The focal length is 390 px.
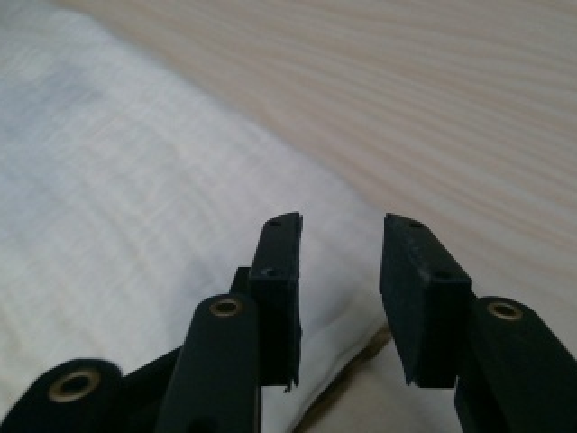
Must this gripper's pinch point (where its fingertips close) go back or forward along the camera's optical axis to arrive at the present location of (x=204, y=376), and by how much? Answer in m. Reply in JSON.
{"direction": "back", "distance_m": 0.057}

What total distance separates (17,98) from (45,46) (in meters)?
0.042

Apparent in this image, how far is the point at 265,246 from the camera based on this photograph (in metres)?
0.085

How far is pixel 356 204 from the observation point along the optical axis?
159 mm

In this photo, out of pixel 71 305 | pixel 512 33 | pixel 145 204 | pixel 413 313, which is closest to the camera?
pixel 413 313

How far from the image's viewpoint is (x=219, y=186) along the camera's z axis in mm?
169

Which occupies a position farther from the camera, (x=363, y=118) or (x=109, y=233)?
(x=363, y=118)

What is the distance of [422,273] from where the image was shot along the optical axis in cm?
7.3

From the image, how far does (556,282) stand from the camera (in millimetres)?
135

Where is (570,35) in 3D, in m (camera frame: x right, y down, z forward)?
(0.150, -0.096, 0.201)

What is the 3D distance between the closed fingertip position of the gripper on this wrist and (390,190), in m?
0.059

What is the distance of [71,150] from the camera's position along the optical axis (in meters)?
0.186

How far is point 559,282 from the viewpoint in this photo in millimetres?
135

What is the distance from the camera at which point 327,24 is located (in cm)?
22.0

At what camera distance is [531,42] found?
0.200m

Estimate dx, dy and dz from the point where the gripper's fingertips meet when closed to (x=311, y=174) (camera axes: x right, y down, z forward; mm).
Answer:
(-3, -25, 56)

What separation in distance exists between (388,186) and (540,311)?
7.1 centimetres

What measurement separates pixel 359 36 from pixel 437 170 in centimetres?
9.5

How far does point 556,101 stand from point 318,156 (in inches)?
4.55

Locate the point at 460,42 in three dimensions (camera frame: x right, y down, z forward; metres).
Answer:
(0.092, -0.093, 0.204)

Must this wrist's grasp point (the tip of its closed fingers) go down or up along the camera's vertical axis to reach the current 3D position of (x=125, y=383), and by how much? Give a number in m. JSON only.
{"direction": "down", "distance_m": 0.019}

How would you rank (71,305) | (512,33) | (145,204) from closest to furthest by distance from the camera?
(71,305) → (145,204) → (512,33)

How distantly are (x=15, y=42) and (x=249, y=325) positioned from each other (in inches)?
10.09

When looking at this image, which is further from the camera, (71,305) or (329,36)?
(329,36)

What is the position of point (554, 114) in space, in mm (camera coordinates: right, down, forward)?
(122, -47, 174)

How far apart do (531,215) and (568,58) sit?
0.102m

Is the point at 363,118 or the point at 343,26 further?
the point at 343,26
